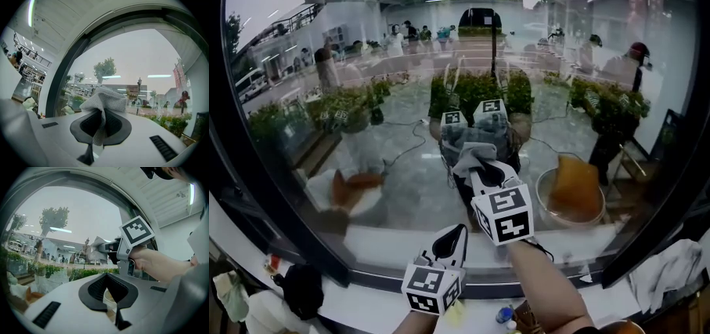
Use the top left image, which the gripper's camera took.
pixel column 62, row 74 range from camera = 23.3 in
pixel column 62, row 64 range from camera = 22.9 in
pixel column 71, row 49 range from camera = 26.2 in
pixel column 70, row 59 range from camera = 26.5 in
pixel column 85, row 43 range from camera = 33.8 in
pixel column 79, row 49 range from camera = 31.2 in
